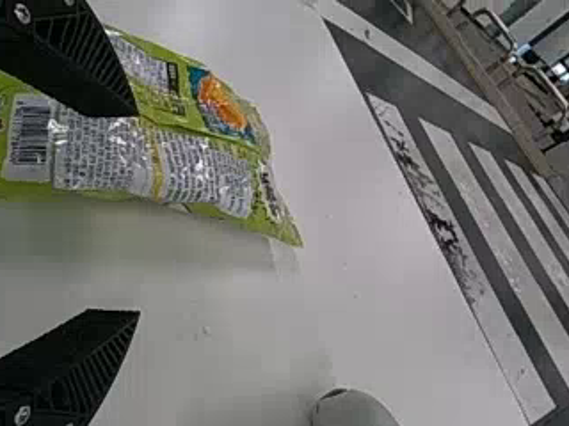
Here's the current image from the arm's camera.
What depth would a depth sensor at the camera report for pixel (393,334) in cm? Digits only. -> 37.2
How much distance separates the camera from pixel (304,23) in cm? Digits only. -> 67.3
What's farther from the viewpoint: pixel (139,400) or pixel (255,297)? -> pixel (255,297)
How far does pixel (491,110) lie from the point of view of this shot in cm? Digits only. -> 577.7
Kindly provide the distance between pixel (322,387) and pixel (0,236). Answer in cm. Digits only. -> 23.4
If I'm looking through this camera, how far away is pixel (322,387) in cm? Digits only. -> 28.9
